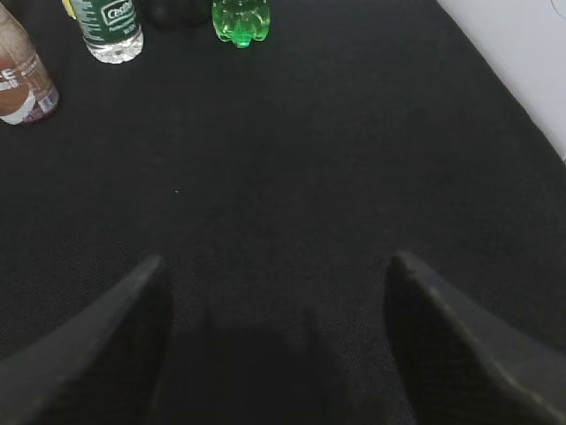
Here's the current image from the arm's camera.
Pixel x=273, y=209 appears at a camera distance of 31.0 cm.
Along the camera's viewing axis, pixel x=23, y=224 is 29.5 cm out.
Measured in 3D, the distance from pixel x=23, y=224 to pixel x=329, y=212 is 20.9 cm.
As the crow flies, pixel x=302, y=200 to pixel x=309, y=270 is 5.6 cm.
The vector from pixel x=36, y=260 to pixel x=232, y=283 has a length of 12.5 cm.
